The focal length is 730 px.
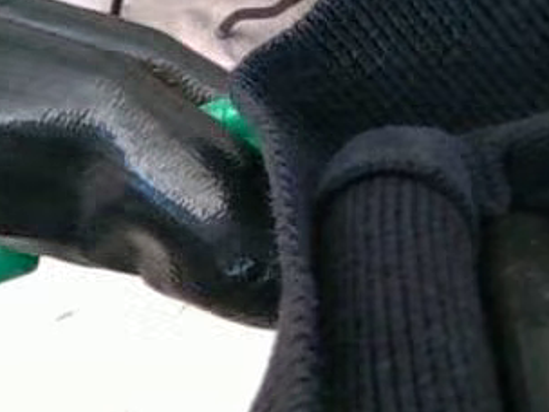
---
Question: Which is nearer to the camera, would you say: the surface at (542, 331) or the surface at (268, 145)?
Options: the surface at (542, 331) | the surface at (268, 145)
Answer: the surface at (542, 331)

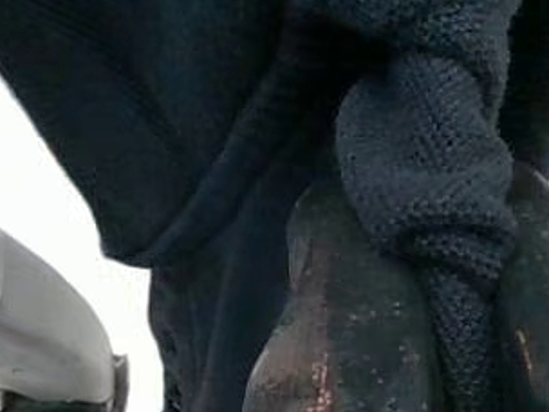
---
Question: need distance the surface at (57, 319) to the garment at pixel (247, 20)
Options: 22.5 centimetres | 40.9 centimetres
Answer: 40.9 centimetres

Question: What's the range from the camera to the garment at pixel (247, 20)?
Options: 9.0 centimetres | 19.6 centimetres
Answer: 9.0 centimetres

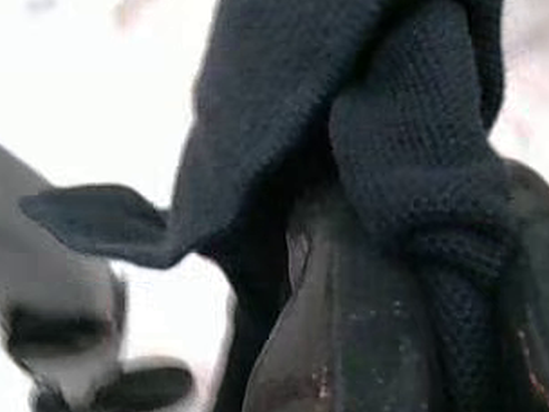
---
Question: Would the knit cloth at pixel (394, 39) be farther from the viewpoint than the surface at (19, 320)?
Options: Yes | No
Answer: No

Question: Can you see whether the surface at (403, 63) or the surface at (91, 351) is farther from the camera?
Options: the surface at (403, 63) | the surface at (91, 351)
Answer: the surface at (91, 351)

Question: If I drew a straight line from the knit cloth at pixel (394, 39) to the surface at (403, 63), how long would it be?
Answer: 0.3 centimetres.

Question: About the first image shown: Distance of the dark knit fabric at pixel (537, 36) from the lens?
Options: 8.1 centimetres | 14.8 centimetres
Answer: 8.1 centimetres

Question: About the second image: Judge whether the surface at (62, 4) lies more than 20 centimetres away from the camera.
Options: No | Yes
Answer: No

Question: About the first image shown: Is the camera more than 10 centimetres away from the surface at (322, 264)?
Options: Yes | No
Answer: No

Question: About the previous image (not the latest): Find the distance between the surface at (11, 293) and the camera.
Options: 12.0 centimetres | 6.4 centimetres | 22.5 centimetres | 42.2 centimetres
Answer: 42.2 centimetres

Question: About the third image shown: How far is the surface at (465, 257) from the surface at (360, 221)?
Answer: 1.1 centimetres.

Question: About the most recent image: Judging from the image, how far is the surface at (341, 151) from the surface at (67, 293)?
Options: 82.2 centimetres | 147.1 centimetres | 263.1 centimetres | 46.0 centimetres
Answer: 46.0 centimetres

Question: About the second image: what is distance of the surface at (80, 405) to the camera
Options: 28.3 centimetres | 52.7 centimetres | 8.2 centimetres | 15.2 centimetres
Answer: 52.7 centimetres

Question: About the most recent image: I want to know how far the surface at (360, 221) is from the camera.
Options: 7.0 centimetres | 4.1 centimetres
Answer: 7.0 centimetres

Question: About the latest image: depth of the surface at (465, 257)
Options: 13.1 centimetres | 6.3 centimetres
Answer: 6.3 centimetres

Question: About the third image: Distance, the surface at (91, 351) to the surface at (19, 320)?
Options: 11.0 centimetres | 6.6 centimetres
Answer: 6.6 centimetres

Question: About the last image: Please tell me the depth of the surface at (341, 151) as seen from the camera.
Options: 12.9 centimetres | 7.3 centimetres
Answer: 7.3 centimetres

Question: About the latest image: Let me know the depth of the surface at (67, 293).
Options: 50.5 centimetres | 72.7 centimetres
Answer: 50.5 centimetres

